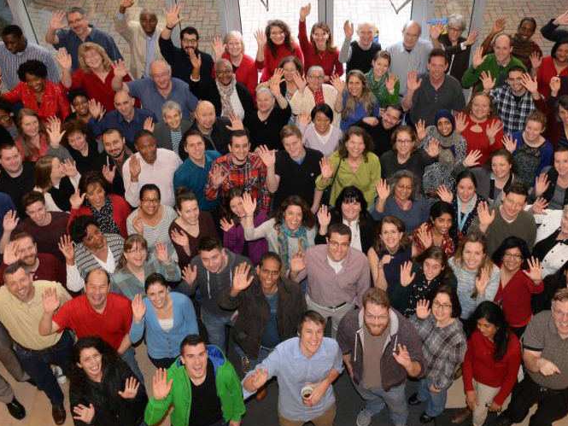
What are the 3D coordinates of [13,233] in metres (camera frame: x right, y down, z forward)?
(-2.24, 0.17, 5.60)

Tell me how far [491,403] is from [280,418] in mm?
1690

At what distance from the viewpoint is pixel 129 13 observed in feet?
27.2

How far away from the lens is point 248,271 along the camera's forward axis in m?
5.11

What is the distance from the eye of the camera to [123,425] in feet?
15.9

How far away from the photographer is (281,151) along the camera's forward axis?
618 cm

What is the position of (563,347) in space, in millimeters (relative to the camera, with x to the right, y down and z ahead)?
(2027, 979, 4700)

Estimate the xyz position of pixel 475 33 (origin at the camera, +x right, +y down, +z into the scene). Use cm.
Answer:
(221, -207, 747)

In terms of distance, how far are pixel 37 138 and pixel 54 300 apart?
85.3 inches

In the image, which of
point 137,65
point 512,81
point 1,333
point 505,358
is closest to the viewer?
point 505,358

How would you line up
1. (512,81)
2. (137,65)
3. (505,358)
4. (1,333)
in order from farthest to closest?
(137,65) > (512,81) > (1,333) > (505,358)

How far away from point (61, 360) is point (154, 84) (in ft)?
9.95

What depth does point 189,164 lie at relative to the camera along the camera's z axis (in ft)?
20.0

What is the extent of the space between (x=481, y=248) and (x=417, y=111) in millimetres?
2550

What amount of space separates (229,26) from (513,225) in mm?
4865

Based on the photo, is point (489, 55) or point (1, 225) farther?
point (489, 55)

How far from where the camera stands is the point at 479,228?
5.49 meters

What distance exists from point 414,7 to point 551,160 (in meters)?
3.20

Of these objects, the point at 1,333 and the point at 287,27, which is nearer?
the point at 1,333

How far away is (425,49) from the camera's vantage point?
24.6 feet

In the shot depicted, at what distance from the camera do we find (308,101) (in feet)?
22.4

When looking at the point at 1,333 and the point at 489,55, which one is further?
the point at 489,55

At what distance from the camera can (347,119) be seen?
22.7 ft
